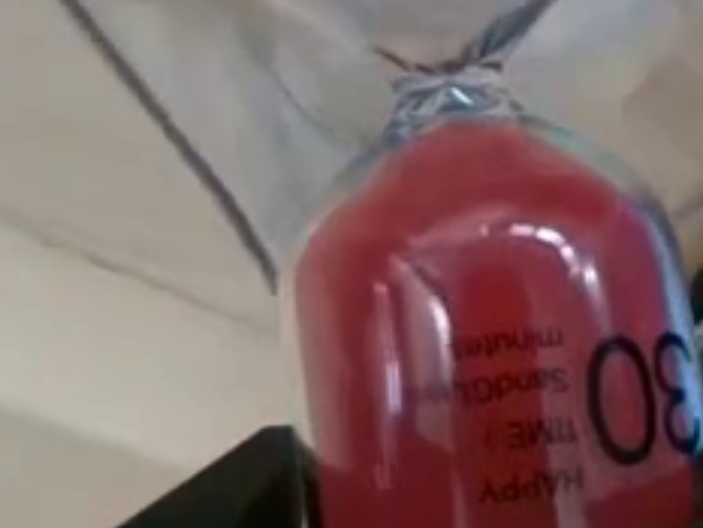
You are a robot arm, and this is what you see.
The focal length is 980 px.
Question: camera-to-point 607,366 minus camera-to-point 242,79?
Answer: -143 millimeters

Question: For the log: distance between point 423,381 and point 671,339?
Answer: 23 millimeters

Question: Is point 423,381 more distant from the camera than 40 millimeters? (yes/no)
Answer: yes

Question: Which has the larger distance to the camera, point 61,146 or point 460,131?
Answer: point 61,146

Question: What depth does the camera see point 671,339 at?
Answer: 84 millimeters

